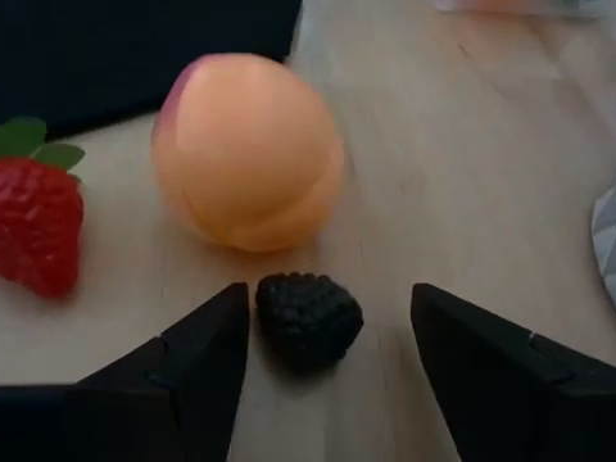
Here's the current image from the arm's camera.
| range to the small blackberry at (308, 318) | 0.09 metres |
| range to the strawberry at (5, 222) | 0.09 metres |
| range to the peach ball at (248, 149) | 0.09 metres |
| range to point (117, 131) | 0.14 metres |
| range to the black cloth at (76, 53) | 0.16 metres |
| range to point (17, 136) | 0.10 metres |
